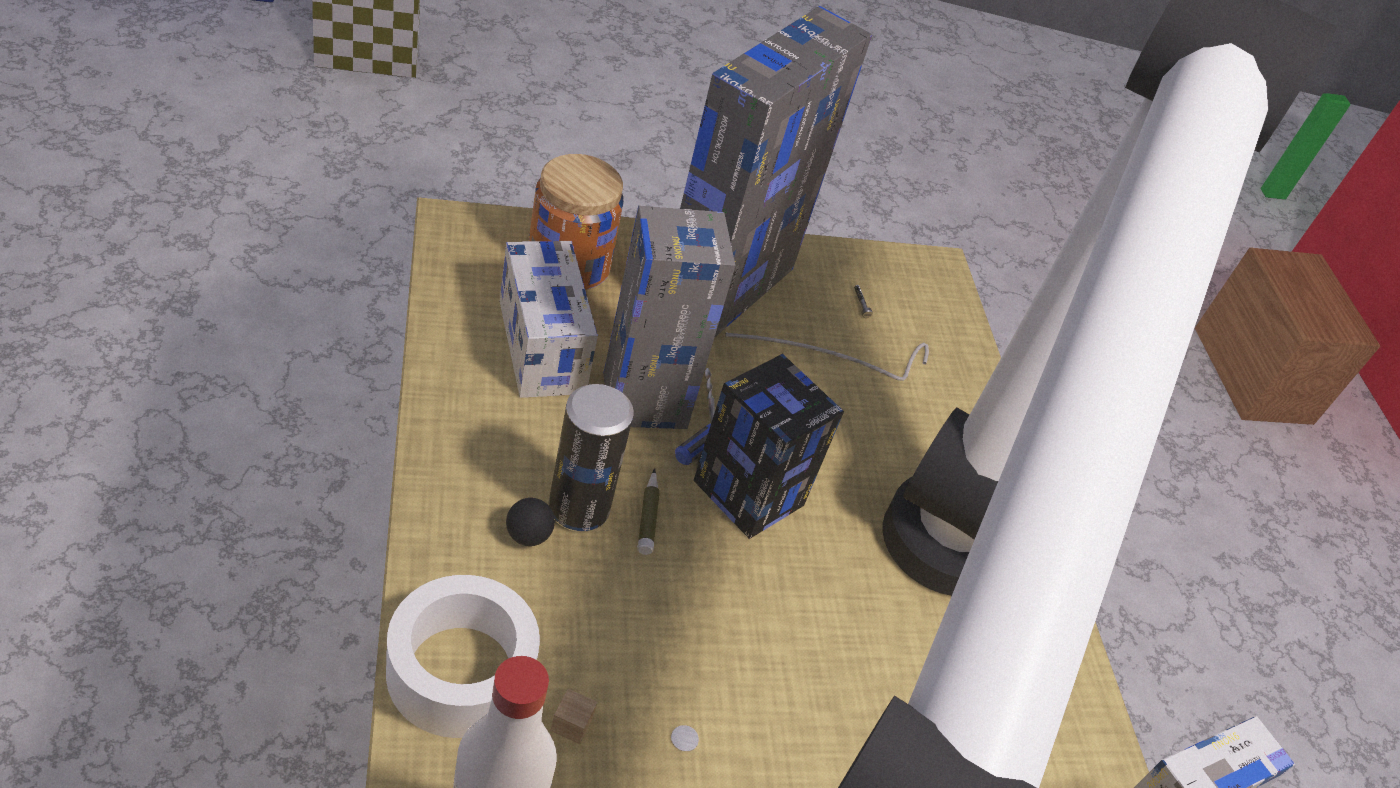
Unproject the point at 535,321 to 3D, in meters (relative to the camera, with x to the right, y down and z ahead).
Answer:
(-0.145, -0.064, 1.098)

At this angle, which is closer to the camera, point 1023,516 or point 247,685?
point 1023,516

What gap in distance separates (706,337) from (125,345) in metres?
1.220

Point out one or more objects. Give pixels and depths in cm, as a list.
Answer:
- jar (580, 211): 117.2 cm

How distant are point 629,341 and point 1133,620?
1.211 m

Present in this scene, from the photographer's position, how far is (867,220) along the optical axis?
8.191ft

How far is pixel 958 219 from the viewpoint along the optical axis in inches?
100.83

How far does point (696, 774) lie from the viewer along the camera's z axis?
92.3 cm

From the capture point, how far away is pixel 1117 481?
0.630m

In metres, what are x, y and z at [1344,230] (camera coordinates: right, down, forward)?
(1.314, -0.333, 2.538)

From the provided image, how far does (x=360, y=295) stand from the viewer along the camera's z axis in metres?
2.076

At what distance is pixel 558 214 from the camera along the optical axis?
3.862 ft

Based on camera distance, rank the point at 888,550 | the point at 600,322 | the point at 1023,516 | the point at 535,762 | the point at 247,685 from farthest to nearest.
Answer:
1. the point at 247,685
2. the point at 600,322
3. the point at 888,550
4. the point at 535,762
5. the point at 1023,516

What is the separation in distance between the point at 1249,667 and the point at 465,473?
139.5cm

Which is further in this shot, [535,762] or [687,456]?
[687,456]

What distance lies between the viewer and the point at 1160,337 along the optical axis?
67.3cm

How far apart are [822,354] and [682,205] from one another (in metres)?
0.228

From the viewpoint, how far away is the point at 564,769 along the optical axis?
0.905 m
